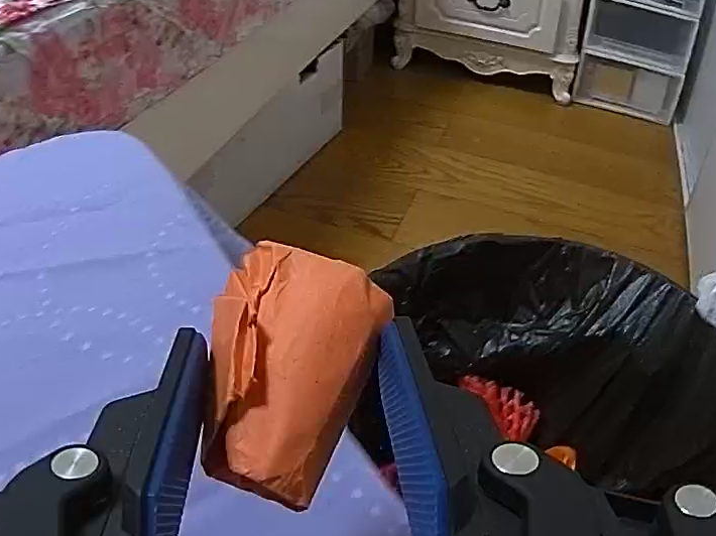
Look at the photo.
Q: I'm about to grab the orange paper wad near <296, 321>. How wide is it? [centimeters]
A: It measures about 2.9 cm.
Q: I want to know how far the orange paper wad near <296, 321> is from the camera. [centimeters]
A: The camera is 11.6 cm from the orange paper wad near <296, 321>.
